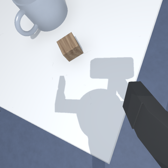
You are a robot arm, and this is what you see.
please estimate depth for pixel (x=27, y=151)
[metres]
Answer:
Approx. 1.170 metres.
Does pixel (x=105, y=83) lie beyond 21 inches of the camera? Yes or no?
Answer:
No.
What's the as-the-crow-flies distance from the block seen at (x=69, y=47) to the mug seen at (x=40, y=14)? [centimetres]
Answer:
Approx. 8.9 centimetres.
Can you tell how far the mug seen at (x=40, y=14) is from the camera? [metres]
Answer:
Approx. 0.249 metres.
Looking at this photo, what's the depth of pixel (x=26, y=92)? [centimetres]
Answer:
Approx. 27.3 centimetres.
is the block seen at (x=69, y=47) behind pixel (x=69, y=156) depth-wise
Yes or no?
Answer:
No.
